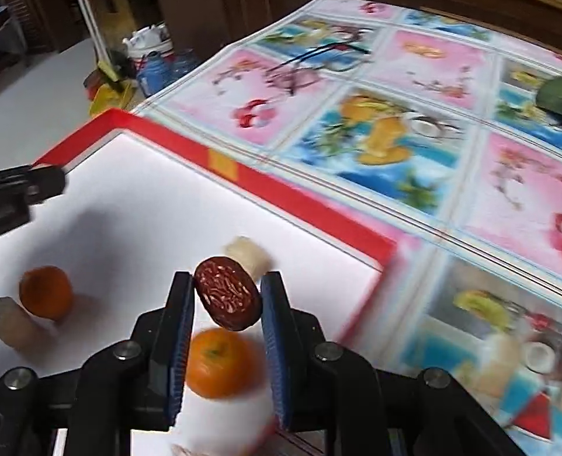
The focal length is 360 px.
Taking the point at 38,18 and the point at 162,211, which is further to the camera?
the point at 38,18

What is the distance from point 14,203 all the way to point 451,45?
1.462 ft

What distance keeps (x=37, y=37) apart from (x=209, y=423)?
3.937 m

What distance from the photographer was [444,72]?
1.103 ft

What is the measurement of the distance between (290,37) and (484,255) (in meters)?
0.341

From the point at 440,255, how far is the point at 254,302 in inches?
5.49

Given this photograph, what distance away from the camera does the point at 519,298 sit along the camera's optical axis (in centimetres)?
17.9

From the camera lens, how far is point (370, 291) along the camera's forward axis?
0.594 ft

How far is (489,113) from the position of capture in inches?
11.41

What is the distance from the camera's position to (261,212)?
0.227m

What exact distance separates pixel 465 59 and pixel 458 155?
0.172m

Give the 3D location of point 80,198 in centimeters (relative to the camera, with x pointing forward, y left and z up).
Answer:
(24.3, 15.1, 2.0)

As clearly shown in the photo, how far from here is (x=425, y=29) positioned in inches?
14.94

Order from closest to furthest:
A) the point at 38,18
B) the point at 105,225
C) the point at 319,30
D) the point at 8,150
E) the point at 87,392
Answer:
1. the point at 87,392
2. the point at 105,225
3. the point at 319,30
4. the point at 8,150
5. the point at 38,18

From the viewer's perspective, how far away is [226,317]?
112mm

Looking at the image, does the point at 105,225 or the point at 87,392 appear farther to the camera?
the point at 105,225

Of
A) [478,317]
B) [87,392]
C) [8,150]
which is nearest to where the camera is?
[87,392]

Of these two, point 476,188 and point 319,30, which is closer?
point 476,188

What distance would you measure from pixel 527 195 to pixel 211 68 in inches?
12.99

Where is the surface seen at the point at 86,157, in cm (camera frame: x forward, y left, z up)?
(27.3, 16.6, 5.9)

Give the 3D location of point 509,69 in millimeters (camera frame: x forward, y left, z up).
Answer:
(321, -269, 167)

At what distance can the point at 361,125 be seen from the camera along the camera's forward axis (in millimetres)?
289

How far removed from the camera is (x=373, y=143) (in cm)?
27.2
